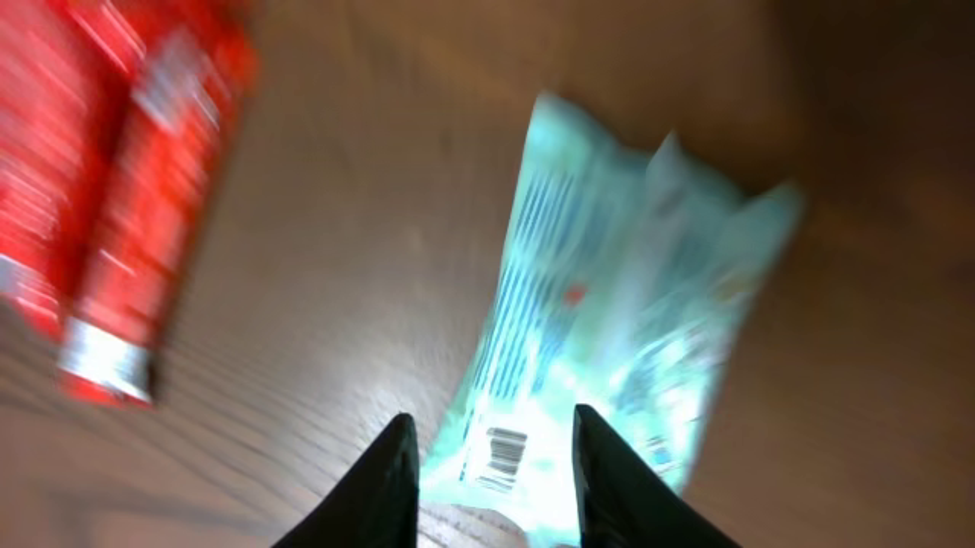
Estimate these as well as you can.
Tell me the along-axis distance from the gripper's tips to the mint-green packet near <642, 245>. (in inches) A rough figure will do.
3
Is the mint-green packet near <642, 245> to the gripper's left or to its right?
right
